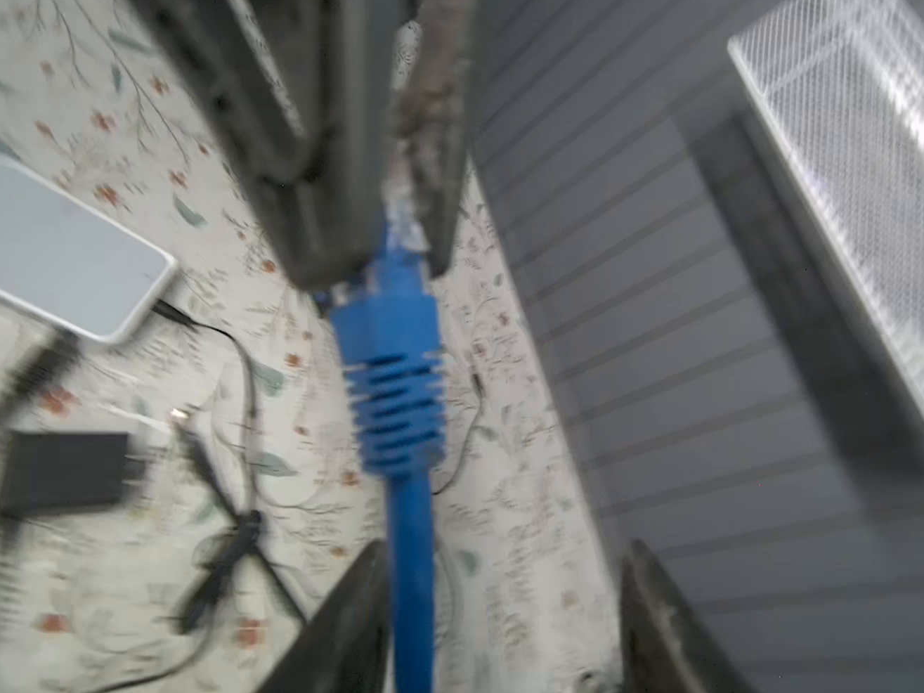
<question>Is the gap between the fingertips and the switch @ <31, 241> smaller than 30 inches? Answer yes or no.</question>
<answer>yes</answer>
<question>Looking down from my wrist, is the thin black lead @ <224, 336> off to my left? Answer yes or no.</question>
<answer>yes</answer>
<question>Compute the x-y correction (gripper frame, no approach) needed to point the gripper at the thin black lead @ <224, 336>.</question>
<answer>left by 7.9 inches and down by 3.6 inches</answer>
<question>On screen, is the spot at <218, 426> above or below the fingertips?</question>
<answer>above</answer>
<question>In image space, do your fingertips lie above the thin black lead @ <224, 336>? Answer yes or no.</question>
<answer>no</answer>
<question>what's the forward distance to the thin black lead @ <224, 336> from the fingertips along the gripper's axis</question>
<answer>9.1 inches</answer>
